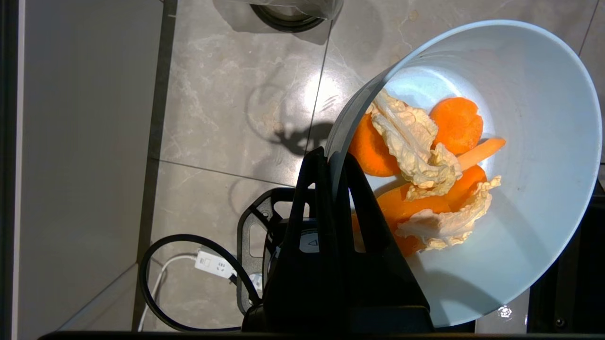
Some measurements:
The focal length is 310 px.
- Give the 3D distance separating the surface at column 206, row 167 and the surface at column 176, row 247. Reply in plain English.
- 250 millimetres
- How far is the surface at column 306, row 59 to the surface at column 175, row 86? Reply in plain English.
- I get 334 millimetres.
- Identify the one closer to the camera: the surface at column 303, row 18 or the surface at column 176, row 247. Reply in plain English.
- The surface at column 303, row 18, by the look of it.
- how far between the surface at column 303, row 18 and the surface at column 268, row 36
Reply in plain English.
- ~93 millimetres
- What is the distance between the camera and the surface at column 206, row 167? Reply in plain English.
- Looks like 797 millimetres.
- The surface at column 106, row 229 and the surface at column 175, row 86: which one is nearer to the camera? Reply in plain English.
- Closer: the surface at column 106, row 229
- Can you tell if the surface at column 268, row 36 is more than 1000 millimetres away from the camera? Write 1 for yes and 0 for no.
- 0
